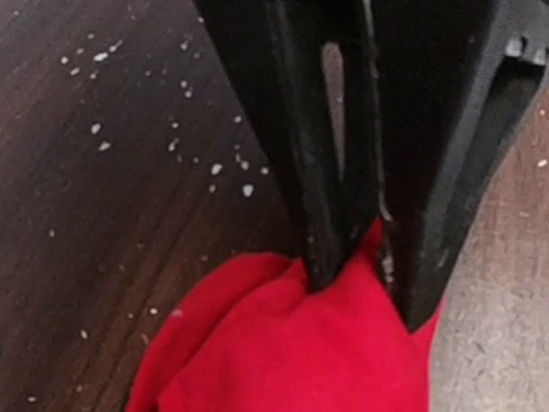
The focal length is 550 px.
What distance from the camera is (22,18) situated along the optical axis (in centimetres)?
22.9

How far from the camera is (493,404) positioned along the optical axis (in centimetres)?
12.7

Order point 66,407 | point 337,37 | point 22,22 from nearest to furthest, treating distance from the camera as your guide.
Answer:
1. point 337,37
2. point 66,407
3. point 22,22

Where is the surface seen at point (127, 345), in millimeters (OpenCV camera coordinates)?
(-39, 36, 140)

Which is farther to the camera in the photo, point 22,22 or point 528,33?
point 22,22

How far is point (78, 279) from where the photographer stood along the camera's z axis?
0.15m

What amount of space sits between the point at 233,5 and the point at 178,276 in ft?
0.27

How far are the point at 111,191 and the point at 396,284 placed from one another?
10.1 centimetres

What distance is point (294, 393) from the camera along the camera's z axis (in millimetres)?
91

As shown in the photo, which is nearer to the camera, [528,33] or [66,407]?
[528,33]

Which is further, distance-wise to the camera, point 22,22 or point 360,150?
point 22,22

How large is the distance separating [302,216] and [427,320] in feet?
0.12

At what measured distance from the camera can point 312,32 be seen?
0.334ft

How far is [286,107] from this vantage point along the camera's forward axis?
0.330ft

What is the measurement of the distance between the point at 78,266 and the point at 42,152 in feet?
0.16

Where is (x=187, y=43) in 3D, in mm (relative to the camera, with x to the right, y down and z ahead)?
(-35, -64, 211)

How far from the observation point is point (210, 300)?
0.445 feet

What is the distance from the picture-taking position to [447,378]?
5.19 inches

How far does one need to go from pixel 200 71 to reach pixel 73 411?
4.98 inches

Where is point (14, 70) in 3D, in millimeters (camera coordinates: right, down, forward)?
(-108, -56, 208)

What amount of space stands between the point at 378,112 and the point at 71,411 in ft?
0.34

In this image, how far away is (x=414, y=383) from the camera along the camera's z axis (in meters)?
0.10

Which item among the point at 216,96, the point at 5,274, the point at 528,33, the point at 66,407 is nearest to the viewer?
the point at 528,33
